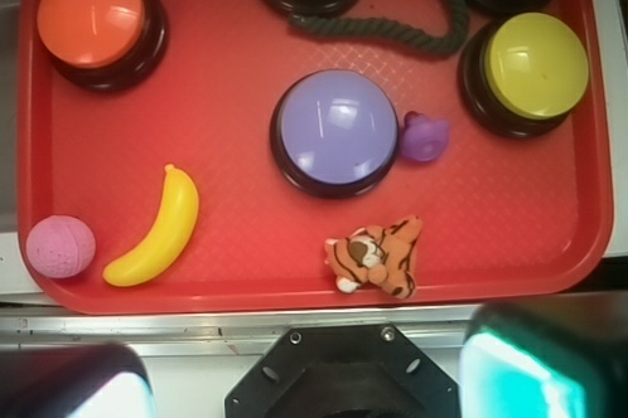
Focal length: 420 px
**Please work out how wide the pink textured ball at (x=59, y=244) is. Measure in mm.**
41 millimetres

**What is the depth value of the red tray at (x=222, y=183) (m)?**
0.29 metres

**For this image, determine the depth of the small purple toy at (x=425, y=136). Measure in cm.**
27 centimetres

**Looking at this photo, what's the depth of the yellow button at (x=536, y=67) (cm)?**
27 centimetres

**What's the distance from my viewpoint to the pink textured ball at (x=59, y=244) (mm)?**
248 millimetres

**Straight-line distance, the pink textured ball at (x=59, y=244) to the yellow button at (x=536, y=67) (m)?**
0.33 metres

